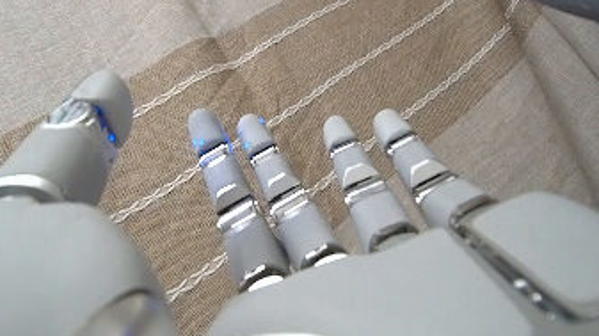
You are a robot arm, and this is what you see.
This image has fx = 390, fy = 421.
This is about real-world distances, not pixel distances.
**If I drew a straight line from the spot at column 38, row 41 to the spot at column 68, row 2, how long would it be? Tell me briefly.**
Around 3.0 inches, point to point.

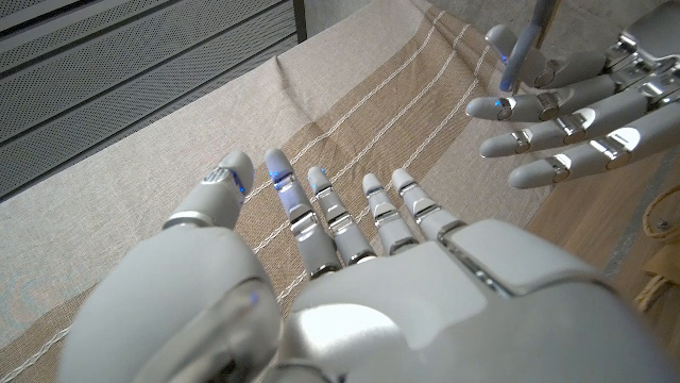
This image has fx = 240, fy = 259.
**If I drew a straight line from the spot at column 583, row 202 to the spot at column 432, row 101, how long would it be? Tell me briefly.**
Around 16.7 inches, point to point.

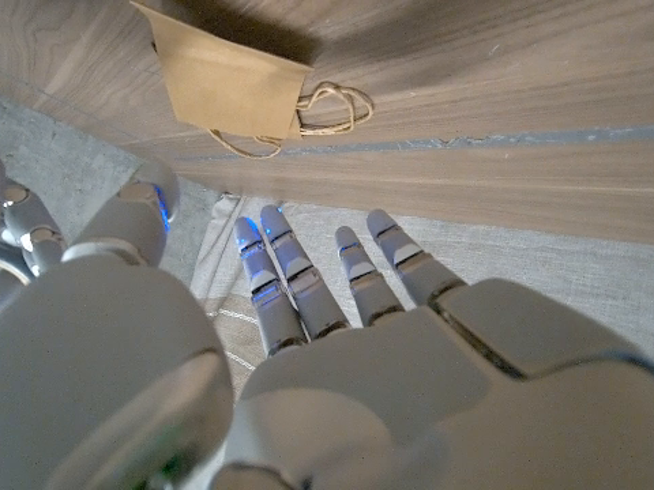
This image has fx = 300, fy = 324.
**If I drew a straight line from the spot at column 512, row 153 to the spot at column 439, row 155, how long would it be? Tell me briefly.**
Around 2.6 inches, point to point.

